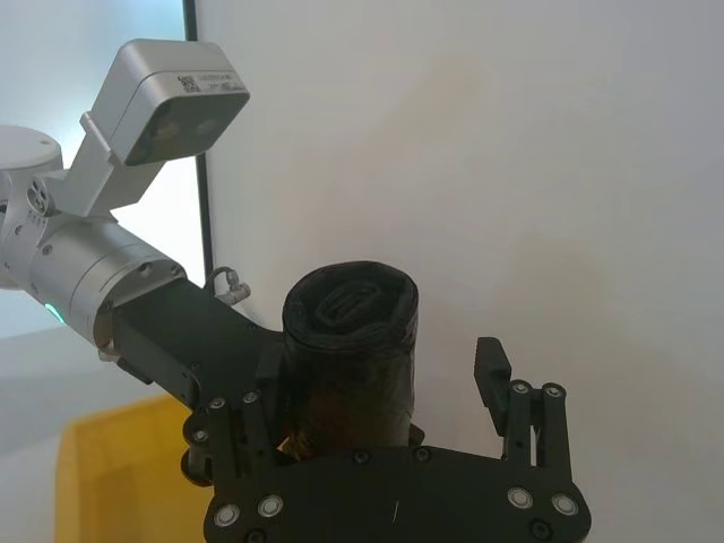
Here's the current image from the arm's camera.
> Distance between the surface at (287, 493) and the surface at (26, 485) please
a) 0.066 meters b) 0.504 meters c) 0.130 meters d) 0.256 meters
b
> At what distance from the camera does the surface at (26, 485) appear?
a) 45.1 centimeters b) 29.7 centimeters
a
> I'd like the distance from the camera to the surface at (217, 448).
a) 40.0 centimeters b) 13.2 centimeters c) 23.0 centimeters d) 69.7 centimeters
b
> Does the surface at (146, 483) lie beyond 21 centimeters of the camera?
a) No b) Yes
b
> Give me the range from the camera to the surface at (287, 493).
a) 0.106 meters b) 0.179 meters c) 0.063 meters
a
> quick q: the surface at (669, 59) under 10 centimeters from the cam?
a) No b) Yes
a
